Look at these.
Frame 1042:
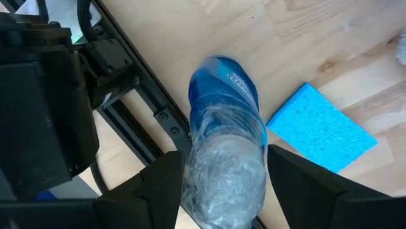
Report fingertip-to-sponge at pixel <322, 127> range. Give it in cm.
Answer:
16 cm, roughly.
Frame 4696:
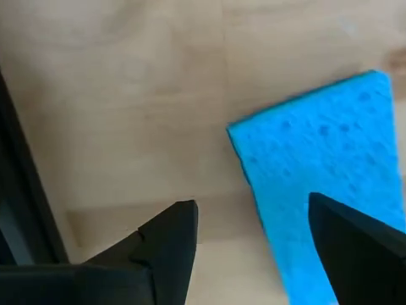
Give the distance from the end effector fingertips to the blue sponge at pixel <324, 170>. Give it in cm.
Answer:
Roughly 4 cm.
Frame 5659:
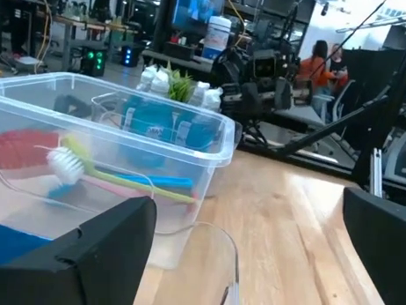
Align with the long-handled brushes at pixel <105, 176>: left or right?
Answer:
The answer is left.
